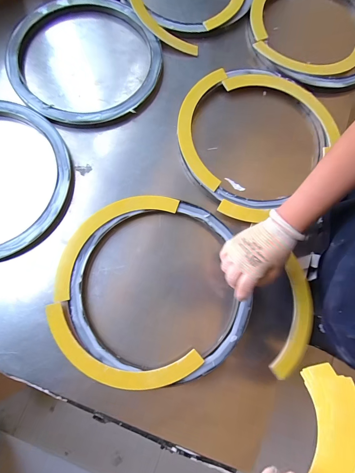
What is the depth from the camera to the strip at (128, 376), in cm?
45.1
